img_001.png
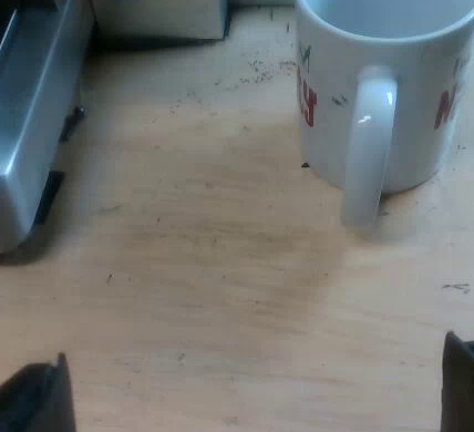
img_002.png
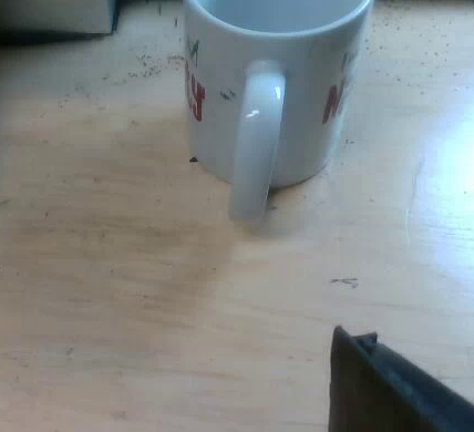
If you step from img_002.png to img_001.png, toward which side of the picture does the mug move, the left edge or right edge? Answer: right edge
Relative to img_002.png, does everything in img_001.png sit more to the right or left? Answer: right
